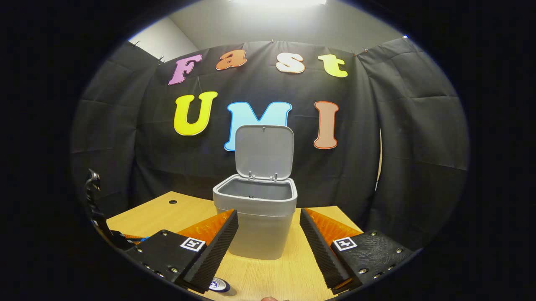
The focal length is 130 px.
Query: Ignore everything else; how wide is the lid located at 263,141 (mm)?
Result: 192 millimetres
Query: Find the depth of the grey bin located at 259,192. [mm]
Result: 465 millimetres
